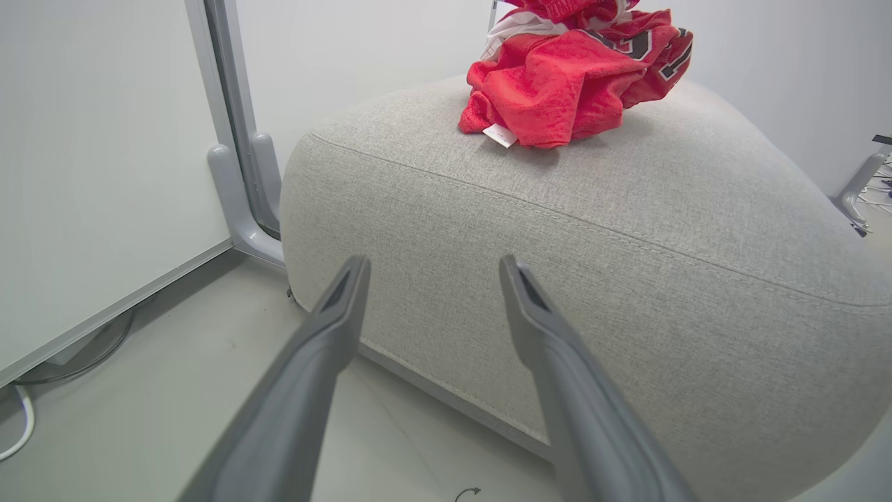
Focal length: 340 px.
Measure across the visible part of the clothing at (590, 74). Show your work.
Actual span ~ 20.3 cm
Opposite edges: (467, 74), (683, 74)
Apparent span = 683 - 467 = 216 px
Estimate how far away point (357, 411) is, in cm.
44.8
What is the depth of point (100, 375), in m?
0.448
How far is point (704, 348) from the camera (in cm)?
21.4
